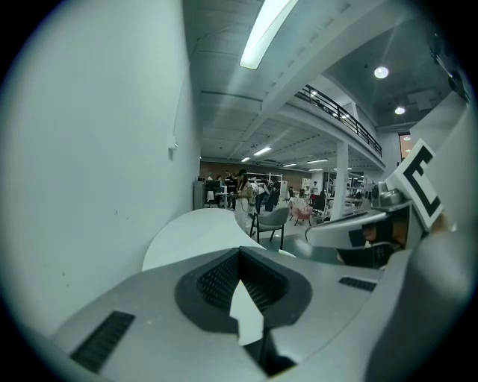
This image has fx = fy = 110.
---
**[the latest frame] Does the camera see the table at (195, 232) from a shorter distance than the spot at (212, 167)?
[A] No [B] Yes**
[B] Yes

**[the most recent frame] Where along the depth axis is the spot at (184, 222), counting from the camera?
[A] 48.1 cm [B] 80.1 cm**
[B] 80.1 cm

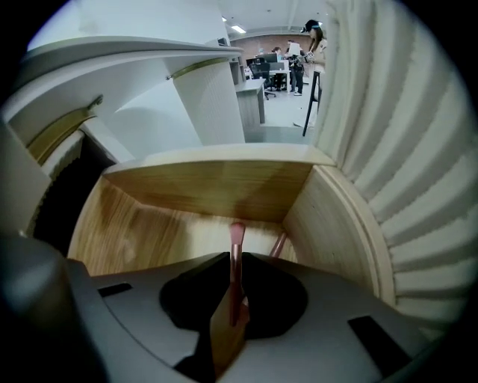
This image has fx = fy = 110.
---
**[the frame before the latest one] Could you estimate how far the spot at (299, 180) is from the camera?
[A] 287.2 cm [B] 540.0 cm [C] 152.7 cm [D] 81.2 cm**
[B] 540.0 cm

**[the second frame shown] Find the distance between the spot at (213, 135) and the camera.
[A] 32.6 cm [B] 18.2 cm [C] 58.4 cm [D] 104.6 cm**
[C] 58.4 cm

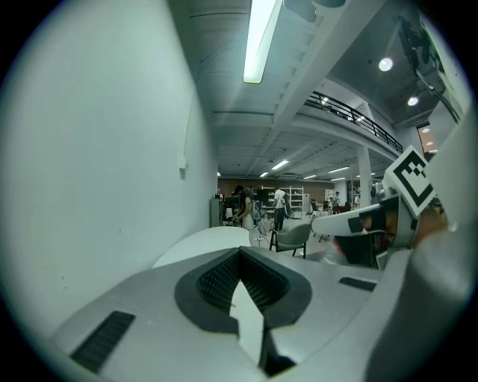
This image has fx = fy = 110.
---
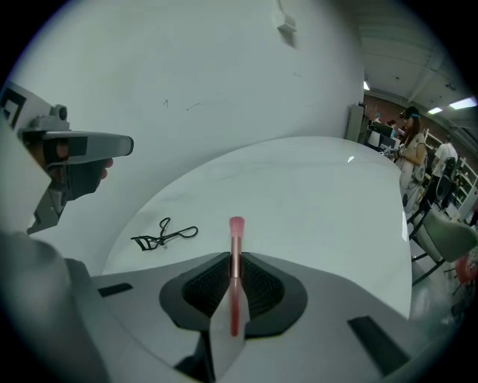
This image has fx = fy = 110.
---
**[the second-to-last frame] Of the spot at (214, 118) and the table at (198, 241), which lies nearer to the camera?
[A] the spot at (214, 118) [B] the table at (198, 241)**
[B] the table at (198, 241)

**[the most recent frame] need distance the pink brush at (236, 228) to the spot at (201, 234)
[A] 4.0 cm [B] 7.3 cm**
[B] 7.3 cm

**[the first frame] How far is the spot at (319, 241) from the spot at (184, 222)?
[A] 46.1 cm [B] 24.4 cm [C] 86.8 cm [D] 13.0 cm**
[C] 86.8 cm

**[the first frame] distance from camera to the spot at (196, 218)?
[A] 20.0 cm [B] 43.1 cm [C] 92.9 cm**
[C] 92.9 cm

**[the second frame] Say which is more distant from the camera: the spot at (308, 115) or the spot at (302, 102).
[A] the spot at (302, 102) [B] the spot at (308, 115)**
[A] the spot at (302, 102)

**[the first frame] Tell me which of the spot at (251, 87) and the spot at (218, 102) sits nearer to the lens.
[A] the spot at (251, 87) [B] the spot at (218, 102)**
[A] the spot at (251, 87)

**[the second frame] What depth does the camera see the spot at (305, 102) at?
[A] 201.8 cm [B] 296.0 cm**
[A] 201.8 cm

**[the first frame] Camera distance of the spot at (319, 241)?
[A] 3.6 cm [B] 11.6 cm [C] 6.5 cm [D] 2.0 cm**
[B] 11.6 cm

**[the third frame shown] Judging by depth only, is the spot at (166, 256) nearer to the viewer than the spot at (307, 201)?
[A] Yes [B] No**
[A] Yes

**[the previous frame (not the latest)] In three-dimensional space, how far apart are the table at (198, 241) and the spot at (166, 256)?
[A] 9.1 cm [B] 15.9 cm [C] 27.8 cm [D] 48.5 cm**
[C] 27.8 cm

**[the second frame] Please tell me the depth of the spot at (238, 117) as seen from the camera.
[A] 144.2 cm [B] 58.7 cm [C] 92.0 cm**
[B] 58.7 cm

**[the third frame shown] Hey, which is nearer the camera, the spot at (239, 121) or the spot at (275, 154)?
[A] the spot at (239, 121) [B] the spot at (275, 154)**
[A] the spot at (239, 121)

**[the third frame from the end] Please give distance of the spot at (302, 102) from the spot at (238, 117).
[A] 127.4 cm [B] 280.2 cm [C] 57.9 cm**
[B] 280.2 cm

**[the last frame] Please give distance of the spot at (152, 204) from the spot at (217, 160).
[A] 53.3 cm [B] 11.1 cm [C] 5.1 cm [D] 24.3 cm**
[D] 24.3 cm

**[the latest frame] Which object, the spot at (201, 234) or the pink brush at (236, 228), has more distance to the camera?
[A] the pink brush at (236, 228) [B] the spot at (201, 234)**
[B] the spot at (201, 234)

